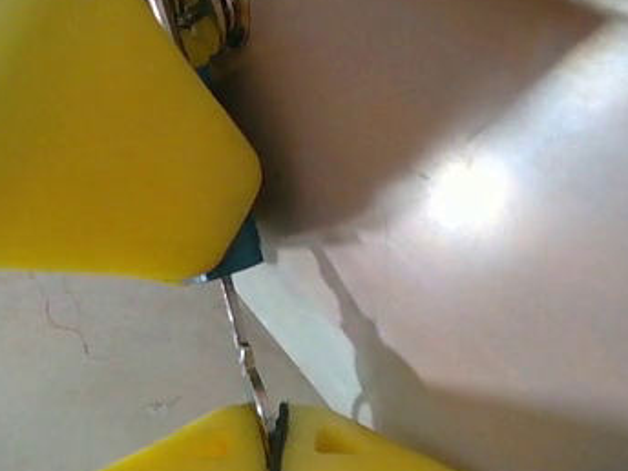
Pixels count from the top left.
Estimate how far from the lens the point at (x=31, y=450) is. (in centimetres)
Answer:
The point at (x=31, y=450) sits about 22.3 centimetres away.
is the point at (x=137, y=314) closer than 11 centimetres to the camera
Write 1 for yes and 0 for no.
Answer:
0
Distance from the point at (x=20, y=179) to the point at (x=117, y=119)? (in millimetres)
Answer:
Close to 11 millimetres.
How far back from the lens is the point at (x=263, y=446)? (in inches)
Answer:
Approximately 3.2 inches.
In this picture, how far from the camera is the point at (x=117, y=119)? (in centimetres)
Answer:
That's 6.6 centimetres.
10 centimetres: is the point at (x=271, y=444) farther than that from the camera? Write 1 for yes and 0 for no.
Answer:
0
